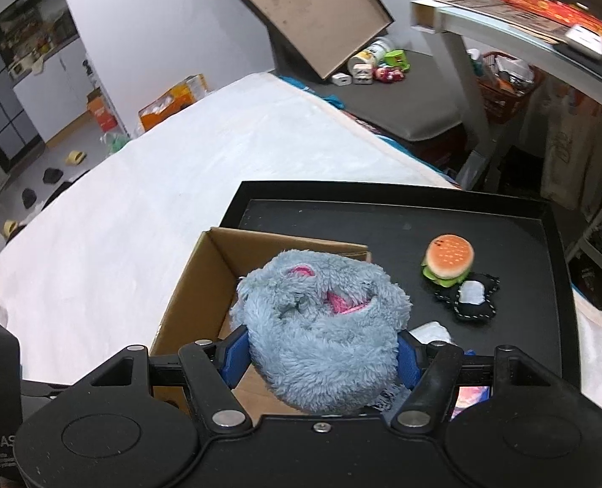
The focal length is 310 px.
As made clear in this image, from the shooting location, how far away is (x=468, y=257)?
11.25 inches

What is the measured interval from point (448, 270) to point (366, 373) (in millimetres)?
214

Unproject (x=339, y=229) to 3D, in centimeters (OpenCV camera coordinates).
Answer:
(4.6, -1.8, 37.4)

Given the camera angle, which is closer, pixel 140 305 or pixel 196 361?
pixel 196 361

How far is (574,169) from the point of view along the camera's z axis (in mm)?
424

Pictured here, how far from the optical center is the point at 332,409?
0.348 ft

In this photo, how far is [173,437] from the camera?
0.048 metres

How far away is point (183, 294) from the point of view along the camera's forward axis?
25.4 cm

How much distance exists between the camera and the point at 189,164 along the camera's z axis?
525mm

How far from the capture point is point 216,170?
495 mm

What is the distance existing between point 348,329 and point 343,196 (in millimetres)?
287

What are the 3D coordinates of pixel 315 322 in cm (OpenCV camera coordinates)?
(0.6, 3.1, 12.3)

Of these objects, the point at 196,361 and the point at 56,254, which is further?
the point at 56,254

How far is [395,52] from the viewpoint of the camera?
66.7 cm

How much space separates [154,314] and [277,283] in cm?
28.8

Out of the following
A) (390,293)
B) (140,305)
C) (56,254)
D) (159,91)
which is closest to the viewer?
(390,293)

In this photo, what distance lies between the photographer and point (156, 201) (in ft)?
1.584

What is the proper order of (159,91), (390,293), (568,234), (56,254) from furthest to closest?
(159,91), (568,234), (56,254), (390,293)

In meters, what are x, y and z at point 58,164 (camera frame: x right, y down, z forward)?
(-1.705, -0.562, 1.667)

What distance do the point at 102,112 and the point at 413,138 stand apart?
2050 mm

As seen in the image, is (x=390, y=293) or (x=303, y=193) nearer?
(x=390, y=293)

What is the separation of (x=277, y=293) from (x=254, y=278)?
17mm

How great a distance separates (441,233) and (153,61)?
150.8cm
